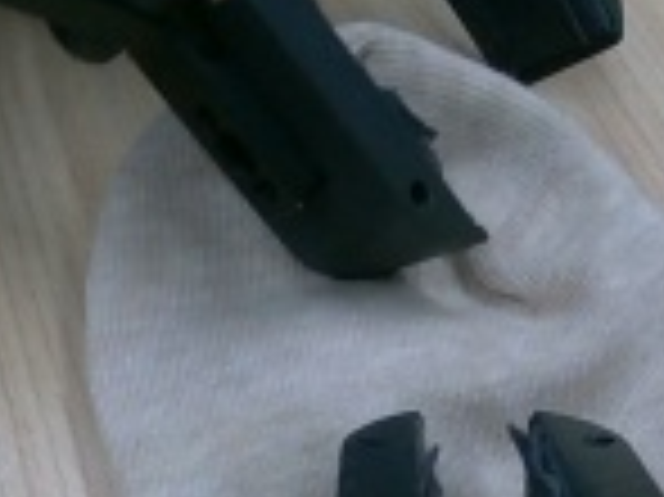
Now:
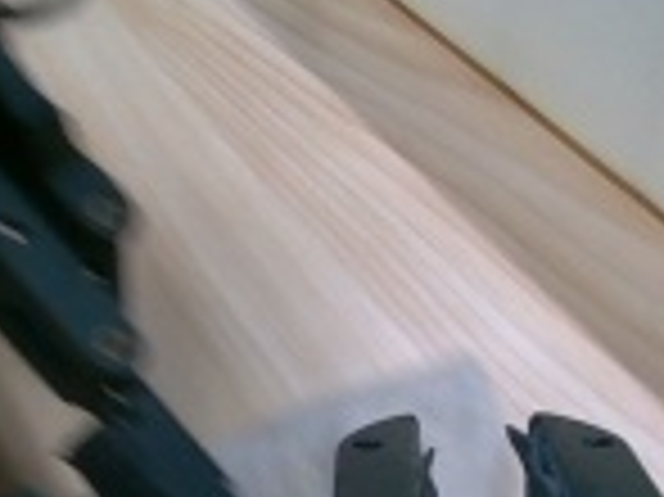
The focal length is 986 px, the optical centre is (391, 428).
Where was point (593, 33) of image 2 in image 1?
out of view
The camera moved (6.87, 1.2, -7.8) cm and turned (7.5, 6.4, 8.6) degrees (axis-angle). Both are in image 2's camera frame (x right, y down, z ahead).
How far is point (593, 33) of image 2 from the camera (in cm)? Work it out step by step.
Match in image 1: out of view, so can't triangulate
Depth by eye ≈ 23.7 cm
